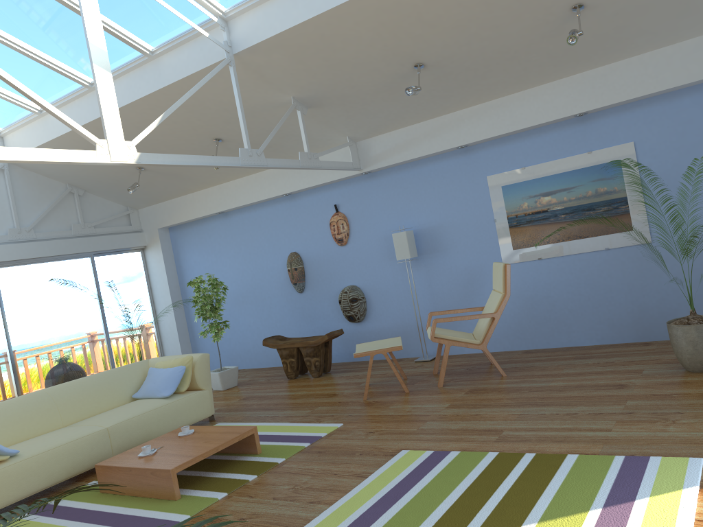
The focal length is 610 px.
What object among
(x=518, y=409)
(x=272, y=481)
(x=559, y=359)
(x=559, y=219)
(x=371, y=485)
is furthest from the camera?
(x=559, y=219)

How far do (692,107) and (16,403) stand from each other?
245 inches

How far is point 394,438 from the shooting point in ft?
13.9

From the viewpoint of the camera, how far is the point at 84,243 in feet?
27.0

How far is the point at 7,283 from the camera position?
24.3ft

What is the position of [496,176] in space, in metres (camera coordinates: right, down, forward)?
(1.49, -0.90, 6.28)

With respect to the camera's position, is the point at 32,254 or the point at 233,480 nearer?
the point at 233,480

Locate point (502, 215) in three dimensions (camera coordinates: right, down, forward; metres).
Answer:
(1.56, -0.49, 6.29)

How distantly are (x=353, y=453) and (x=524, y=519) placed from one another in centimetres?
156

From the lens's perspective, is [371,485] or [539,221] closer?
[371,485]

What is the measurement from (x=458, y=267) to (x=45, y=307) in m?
5.20

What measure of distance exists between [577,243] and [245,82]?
11.7 ft

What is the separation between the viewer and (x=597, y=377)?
4.81m

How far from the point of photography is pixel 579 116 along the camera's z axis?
5.79 meters

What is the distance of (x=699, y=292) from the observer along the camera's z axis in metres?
5.41

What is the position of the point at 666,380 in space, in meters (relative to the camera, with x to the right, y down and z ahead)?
(2.27, 0.84, 4.39)

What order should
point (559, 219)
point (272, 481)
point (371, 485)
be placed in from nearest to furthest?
point (371, 485)
point (272, 481)
point (559, 219)

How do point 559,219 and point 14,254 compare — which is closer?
point 559,219

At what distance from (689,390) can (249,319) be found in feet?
18.6

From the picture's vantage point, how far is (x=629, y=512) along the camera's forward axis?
260 cm

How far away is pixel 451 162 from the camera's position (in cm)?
654

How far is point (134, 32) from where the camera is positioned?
18.5 ft

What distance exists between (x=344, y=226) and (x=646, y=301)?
3371 mm
